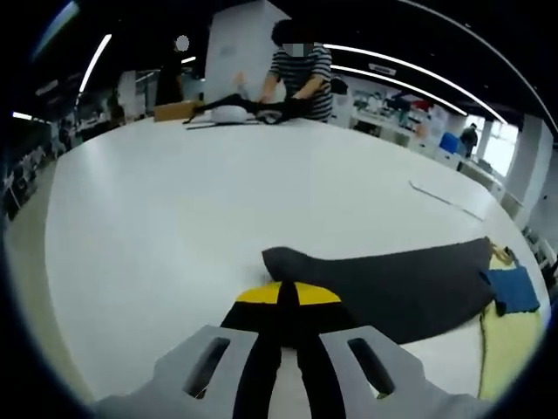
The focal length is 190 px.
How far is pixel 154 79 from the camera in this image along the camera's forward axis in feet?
9.871

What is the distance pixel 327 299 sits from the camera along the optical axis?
87 millimetres

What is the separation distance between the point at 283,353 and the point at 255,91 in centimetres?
269.5

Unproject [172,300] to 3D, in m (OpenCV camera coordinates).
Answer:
(-0.097, 0.080, 0.119)

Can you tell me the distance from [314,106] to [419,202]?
90.2cm

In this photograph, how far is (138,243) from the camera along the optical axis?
158 millimetres

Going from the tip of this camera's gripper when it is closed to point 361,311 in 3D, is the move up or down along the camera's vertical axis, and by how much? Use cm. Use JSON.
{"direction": "down", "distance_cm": 3.9}

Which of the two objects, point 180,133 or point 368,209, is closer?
point 368,209

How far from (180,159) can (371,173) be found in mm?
445

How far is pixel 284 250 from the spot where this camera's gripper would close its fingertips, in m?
0.031

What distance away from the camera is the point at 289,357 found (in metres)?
0.098

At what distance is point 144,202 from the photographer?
0.219 metres

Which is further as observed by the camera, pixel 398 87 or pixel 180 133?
pixel 398 87

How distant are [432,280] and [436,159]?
2391 millimetres

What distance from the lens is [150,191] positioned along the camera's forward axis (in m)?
0.243

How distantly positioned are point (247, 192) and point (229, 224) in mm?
75

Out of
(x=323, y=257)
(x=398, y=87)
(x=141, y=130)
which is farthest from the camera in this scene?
(x=398, y=87)

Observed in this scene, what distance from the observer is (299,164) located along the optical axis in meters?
0.382

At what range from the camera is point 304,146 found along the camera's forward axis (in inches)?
19.74

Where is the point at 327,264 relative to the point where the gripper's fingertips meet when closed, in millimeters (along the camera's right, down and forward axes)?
(41, 6, 42)

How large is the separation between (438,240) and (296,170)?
0.953 ft

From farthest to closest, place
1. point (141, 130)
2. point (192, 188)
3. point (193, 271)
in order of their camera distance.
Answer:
1. point (141, 130)
2. point (192, 188)
3. point (193, 271)

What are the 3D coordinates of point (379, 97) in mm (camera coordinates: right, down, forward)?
(2961, -3449, 4642)

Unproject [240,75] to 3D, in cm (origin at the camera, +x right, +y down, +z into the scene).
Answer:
(-66.2, -183.5, 209.1)

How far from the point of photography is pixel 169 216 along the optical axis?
0.673 feet

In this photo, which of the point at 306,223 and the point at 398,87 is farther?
the point at 398,87

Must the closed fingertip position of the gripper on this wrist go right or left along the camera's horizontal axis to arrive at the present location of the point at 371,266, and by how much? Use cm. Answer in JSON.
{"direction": "right", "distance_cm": 9.0}
